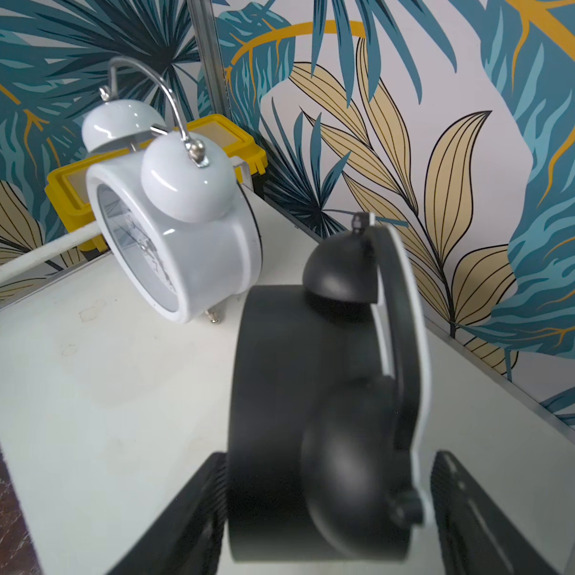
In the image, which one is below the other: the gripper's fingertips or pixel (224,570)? pixel (224,570)
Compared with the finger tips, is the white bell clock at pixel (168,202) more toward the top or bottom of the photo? top
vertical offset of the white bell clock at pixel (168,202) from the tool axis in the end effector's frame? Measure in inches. up by 2.3
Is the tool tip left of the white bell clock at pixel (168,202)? nope
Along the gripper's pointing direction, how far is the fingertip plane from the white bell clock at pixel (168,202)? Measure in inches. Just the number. 2.4
